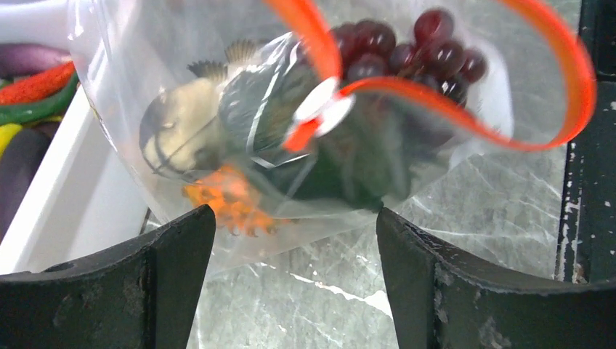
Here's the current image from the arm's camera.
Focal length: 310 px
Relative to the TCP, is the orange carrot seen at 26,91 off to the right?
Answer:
no
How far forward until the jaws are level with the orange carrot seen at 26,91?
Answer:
0.245 m
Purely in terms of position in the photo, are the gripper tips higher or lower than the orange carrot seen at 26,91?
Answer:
lower
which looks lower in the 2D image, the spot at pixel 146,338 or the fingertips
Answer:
the spot at pixel 146,338
